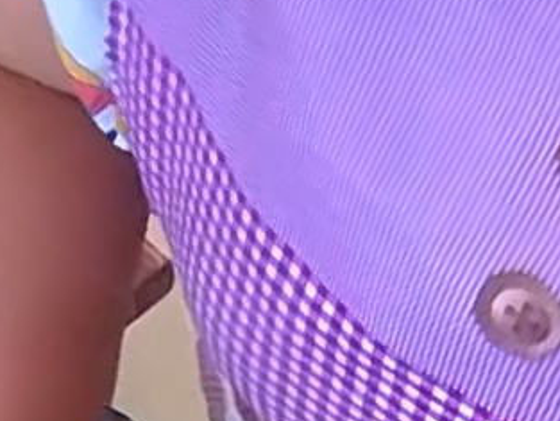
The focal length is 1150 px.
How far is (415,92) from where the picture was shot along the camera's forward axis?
235 millimetres

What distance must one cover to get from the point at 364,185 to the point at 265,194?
2.2 cm

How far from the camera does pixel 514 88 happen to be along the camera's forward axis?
0.751 feet

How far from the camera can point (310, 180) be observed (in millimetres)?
246

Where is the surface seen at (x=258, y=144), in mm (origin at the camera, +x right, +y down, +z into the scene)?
(-5, -14, 248)

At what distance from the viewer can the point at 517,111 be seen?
0.756ft

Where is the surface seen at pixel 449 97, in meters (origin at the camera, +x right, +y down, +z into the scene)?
(0.033, -0.022, 0.233)

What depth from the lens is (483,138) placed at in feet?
0.766

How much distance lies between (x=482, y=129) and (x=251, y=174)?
0.050 metres

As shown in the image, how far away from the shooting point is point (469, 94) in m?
0.232

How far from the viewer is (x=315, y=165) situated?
24.4 cm

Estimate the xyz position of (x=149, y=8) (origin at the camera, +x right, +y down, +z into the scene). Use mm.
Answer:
(-31, -48, 270)

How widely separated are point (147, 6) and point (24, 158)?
0.105m

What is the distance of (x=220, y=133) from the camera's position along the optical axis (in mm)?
261

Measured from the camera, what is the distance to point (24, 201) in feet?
1.179
